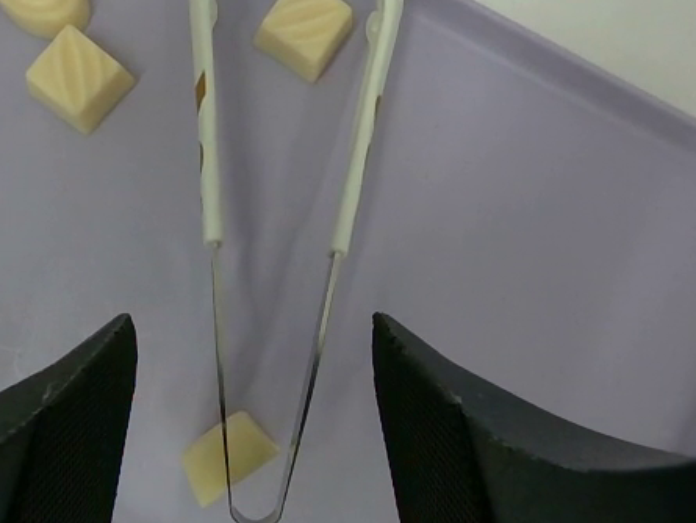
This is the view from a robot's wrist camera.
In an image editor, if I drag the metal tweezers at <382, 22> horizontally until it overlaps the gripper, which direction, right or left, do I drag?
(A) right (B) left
B
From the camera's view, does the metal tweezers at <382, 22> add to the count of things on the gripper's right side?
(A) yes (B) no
A
